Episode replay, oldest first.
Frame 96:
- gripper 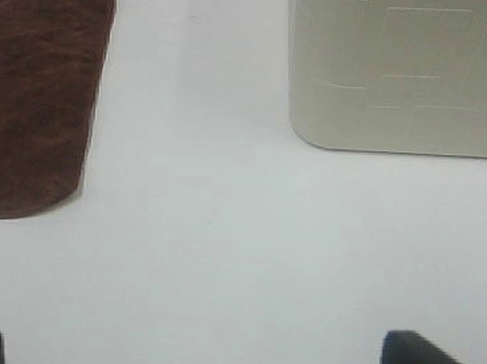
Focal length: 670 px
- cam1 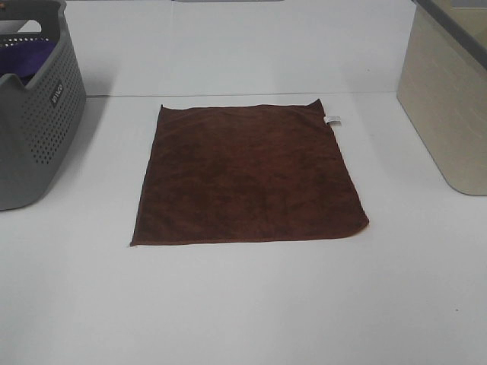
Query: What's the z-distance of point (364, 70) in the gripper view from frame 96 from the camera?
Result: roughly 37.5 centimeters
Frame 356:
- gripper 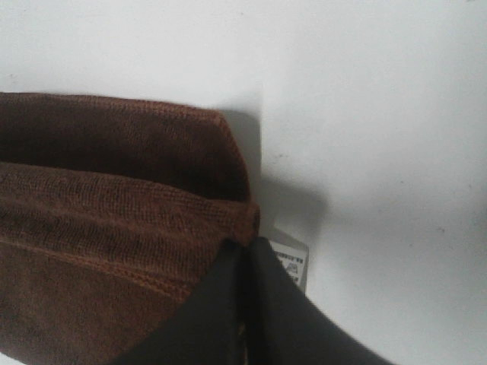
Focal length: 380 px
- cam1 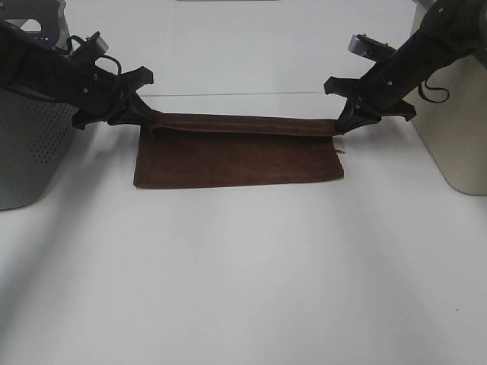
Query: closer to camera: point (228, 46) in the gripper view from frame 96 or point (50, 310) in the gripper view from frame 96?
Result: point (50, 310) in the gripper view from frame 96
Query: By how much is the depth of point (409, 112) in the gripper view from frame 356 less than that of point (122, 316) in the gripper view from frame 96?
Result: 23.2 centimeters
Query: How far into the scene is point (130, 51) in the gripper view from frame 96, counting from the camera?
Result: roughly 48.6 centimeters
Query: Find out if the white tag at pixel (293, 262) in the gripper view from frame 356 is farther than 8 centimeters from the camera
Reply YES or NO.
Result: YES
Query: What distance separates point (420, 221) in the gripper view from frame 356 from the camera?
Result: roughly 13.6 centimeters
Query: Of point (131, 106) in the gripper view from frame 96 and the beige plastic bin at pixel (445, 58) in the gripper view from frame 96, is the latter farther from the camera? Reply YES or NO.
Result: NO
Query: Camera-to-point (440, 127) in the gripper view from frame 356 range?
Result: roughly 13.3 centimeters
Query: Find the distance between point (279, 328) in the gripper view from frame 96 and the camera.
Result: roughly 36.2 centimeters
